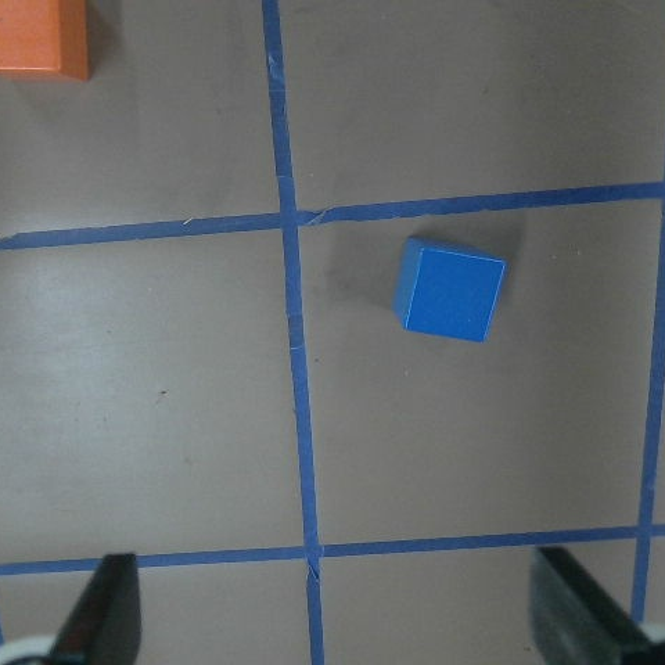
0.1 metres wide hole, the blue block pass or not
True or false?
True
